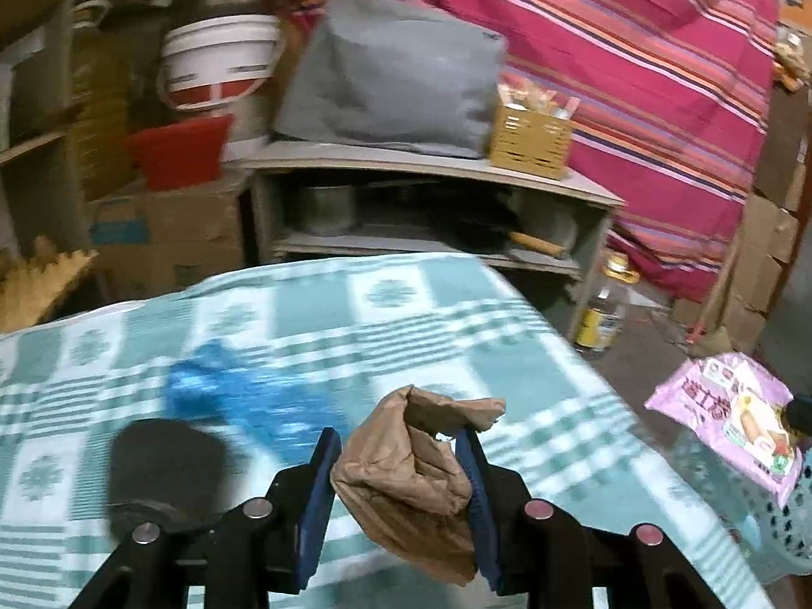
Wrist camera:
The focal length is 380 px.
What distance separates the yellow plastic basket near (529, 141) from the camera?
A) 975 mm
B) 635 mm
B
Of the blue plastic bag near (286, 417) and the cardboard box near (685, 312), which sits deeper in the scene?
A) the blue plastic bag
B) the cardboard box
B
